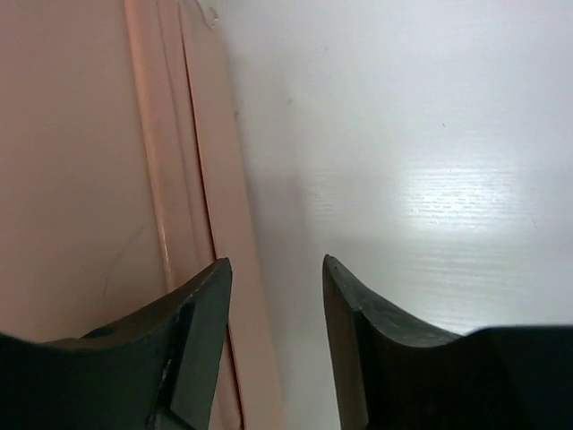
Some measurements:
How far off is the spot at [554, 97] from whoever took this picture? Roughly is fine.
=> 228 millimeters.
What is the depth value of the spot at [481, 141]? Roughly is fine.
=> 239 millimeters.
Depth estimate for the spot at [346, 245], please. Roughly is fine.
=> 263 millimeters.
Measure how far the spot at [484, 179] and the spot at [394, 255] are from each other. Roughly is fine.
=> 80 millimeters.
how far away is the spot at [281, 143] from the camera in this shot
Roughly is fine.
=> 273 millimeters.
